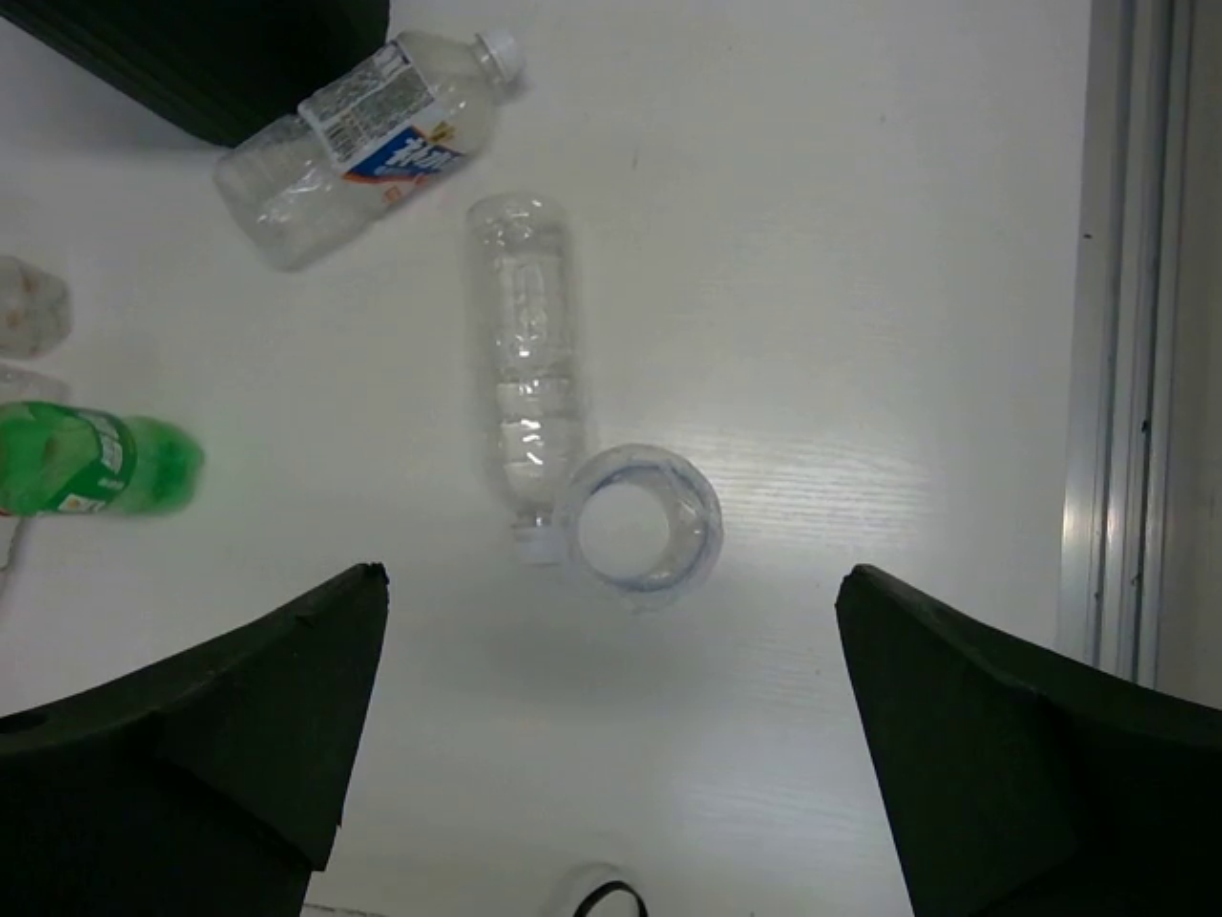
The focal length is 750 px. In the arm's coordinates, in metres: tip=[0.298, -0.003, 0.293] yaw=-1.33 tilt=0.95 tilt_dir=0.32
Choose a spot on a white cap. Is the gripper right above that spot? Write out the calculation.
White cap: at (503, 46)
Going straight down, the gripper lands at: (644, 562)
Offset right in the picture: about -0.094 m
Offset up in the picture: about 0.295 m
Picture right, in the arm's axes = (cos(yaw), sin(yaw)) = (cos(-1.33), sin(-1.33)) = (0.238, -0.971)
Picture up, in the arm's axes = (-sin(yaw), cos(yaw)) = (0.971, 0.238)
Move = offset right * picture right + offset up * picture up = -0.094 * (0.238, -0.971) + 0.295 * (0.971, 0.238) = (0.264, 0.161) m
Goal = tip + move = (0.298, -0.003) + (0.264, 0.161) = (0.562, 0.158) m
Length of the move = sqrt(0.264^2 + 0.161^2) = 0.309 m
Lined up (within 0.02 m)? 0.309 >= 0.02, so no
